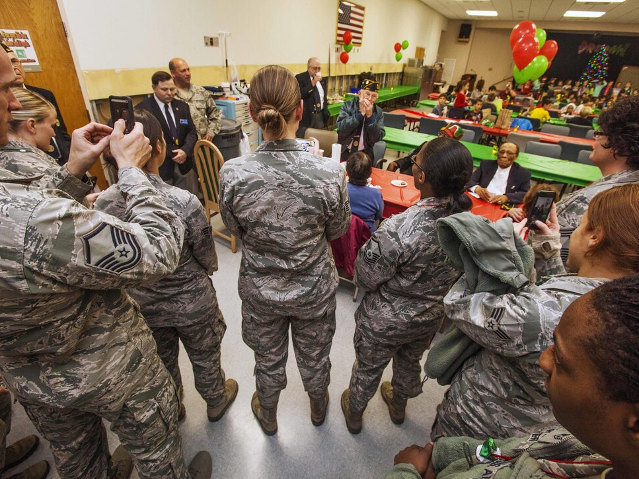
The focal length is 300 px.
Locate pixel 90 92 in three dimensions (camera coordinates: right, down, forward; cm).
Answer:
(-243, -157, 318)

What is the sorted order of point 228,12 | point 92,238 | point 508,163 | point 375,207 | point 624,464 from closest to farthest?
1. point 624,464
2. point 92,238
3. point 375,207
4. point 508,163
5. point 228,12

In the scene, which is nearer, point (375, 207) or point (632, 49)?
point (375, 207)

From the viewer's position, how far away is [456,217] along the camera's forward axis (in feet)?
2.83

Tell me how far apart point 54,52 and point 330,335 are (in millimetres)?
3845

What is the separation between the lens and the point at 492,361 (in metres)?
0.88

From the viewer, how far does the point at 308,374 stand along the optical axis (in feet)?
4.81

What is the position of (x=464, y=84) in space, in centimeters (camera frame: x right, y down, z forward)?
(520, -557, 1062)

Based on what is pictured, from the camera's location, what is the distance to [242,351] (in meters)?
2.06

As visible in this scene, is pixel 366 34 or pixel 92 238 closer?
pixel 92 238

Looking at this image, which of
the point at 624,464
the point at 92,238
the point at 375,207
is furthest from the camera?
the point at 375,207

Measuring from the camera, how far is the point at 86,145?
0.92m

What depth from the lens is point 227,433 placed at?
161cm

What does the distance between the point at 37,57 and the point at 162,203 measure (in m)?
3.46

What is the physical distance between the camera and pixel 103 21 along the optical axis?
3091 millimetres

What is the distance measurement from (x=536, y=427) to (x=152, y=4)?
4.82 meters

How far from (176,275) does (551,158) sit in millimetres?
4875

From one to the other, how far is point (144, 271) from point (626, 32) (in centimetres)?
1616

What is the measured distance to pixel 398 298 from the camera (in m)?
1.29

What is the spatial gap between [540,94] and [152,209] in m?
14.2

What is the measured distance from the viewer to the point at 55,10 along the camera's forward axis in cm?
285

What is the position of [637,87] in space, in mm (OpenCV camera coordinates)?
(11723, -5601, 10877)

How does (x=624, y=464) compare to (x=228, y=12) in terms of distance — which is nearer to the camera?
(x=624, y=464)
